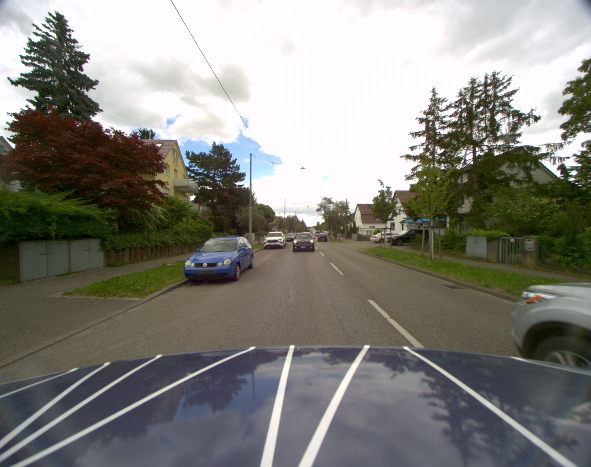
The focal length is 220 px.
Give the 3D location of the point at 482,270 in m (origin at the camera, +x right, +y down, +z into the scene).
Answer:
(7.84, 1.56, 9.40)

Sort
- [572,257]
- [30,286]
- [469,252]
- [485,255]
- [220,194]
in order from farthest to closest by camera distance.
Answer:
[220,194], [469,252], [485,255], [572,257], [30,286]

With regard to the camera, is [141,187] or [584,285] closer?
[584,285]

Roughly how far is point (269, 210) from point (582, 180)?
46277 millimetres

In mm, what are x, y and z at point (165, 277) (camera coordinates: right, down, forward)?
(-4585, 1559, 7705)

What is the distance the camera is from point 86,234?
26.1 ft

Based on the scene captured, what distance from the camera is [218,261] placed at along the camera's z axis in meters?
6.97

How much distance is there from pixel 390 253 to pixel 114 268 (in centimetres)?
1531

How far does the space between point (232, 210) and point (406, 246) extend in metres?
25.5

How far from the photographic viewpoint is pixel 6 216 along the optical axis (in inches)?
230

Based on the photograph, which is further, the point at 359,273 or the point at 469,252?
the point at 469,252

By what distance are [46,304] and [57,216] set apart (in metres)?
3.29

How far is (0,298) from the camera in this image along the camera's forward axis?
547cm

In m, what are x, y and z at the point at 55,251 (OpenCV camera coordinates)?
(-8.04, 0.61, 7.29)

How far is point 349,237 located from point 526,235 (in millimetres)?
36938

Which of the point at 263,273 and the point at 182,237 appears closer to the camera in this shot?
the point at 263,273

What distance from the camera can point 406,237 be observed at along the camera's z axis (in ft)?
74.5

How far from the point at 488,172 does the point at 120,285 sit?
23.9 m

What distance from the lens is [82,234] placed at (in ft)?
25.5

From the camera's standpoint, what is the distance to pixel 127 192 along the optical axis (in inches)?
378

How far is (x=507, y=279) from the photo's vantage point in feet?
22.8

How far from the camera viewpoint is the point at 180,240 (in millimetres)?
14820

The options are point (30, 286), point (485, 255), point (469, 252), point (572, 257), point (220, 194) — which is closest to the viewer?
point (30, 286)
